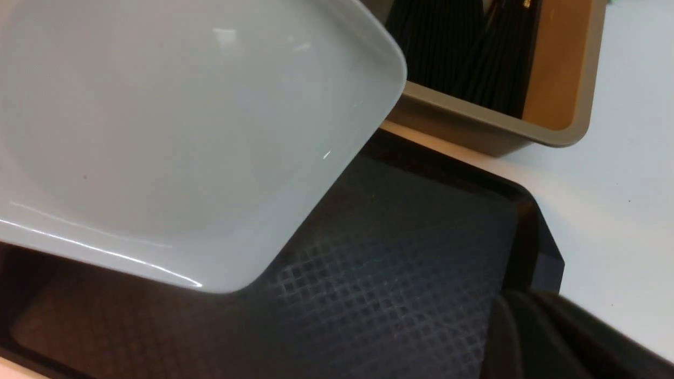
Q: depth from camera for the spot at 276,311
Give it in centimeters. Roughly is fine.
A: 40 cm.
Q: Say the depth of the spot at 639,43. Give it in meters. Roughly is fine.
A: 0.58 m.
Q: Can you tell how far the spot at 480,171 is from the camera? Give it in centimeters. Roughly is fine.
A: 47 cm.
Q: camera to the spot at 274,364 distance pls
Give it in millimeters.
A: 386 mm.
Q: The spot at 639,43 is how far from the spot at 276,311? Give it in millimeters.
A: 526 mm.
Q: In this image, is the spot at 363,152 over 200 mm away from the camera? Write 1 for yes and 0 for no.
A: 1
